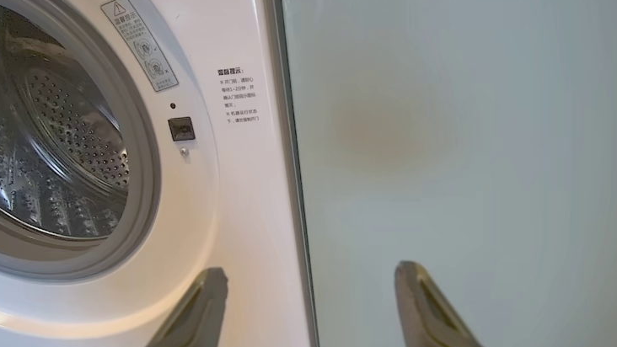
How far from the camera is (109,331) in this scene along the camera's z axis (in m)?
0.503

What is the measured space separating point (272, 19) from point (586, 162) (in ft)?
1.012

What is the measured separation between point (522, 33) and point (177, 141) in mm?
319

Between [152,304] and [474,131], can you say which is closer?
[474,131]

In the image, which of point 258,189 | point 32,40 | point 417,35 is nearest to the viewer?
point 417,35

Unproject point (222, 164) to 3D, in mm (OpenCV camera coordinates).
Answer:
(-82, -8, 401)

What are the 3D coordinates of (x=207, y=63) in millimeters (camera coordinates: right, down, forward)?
(-85, -92, 365)

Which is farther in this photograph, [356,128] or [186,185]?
[186,185]

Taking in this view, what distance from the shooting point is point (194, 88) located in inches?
15.36

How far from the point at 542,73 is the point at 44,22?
429 millimetres

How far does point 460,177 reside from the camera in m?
0.394

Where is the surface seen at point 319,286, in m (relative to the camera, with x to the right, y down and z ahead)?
(0.013, 0.126, 0.452)

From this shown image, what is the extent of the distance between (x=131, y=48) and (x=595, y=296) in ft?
1.759

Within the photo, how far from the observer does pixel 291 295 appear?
1.501ft

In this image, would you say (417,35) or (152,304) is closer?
(417,35)

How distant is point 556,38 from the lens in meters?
0.344

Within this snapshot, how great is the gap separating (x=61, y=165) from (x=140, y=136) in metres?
0.439

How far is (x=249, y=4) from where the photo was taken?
1.131 ft

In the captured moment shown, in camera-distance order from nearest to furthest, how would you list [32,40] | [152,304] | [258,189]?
[258,189]
[152,304]
[32,40]

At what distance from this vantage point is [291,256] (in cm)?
43.6

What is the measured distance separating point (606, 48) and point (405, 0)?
0.560 ft

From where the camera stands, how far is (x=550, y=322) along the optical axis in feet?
1.490

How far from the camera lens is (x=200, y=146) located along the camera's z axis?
0.414 m
